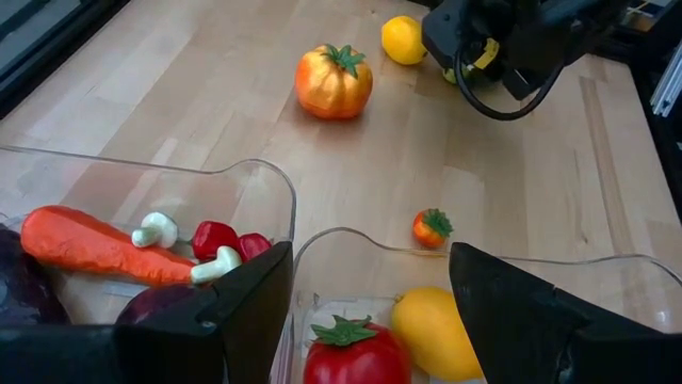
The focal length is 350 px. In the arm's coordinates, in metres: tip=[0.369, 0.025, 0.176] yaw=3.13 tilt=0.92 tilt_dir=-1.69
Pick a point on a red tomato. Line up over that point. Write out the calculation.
Red tomato: at (357, 352)
Going straight down, the gripper lands at: (334, 332)
Offset right in the image ≈ 0.013 m
Offset up in the image ≈ -0.013 m
Image right, in the arm's axes = (cos(yaw), sin(yaw)) = (cos(3.13), sin(3.13)) = (-1.000, 0.012)
Image up, in the arm's axes = (-sin(yaw), cos(yaw)) = (-0.012, -1.000)
Move = offset right × image right + offset up × image up = 0.013 × (-1.000, 0.012) + (-0.013) × (-0.012, -1.000) = (-0.013, 0.013) m
Target = tip + move = (0.369, 0.025) + (-0.013, 0.013) = (0.356, 0.038) m
Distance to move = √((-0.013)² + 0.013²) = 0.018 m
Lined up to begin with (within 0.02 m)? 0.018 < 0.02, so yes
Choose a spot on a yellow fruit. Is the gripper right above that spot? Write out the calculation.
Yellow fruit: at (436, 331)
Going straight down, the gripper lands at: (334, 332)
Offset right in the image ≈ 0.072 m
Offset up in the image ≈ 0.005 m
Image right, in the arm's axes = (cos(yaw), sin(yaw)) = (cos(3.13), sin(3.13)) = (-1.000, 0.012)
Image up, in the arm's axes = (-sin(yaw), cos(yaw)) = (-0.012, -1.000)
Move = offset right × image right + offset up × image up = 0.072 × (-1.000, 0.012) + 0.005 × (-0.012, -1.000) = (-0.072, -0.004) m
Target = tip + move = (0.369, 0.025) + (-0.072, -0.004) = (0.297, 0.021) m
Distance to move = √((-0.072)² + (-0.004)²) = 0.072 m
Lined up (within 0.02 m)? 0.072 ≥ 0.02, so no
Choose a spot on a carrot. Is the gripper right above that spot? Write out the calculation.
Carrot: at (97, 248)
Going straight down, the gripper lands at: (334, 332)
Offset right in the image ≈ -0.169 m
Offset up in the image ≈ 0.057 m
Image right, in the arm's axes = (cos(yaw), sin(yaw)) = (cos(3.13), sin(3.13)) = (-1.000, 0.012)
Image up, in the arm's axes = (-sin(yaw), cos(yaw)) = (-0.012, -1.000)
Move = offset right × image right + offset up × image up = -0.169 × (-1.000, 0.012) + 0.057 × (-0.012, -1.000) = (0.168, -0.059) m
Target = tip + move = (0.369, 0.025) + (0.168, -0.059) = (0.537, -0.034) m
Distance to move = √(0.168² + (-0.059)²) = 0.178 m
Lined up (within 0.02 m)? 0.178 ≥ 0.02, so no
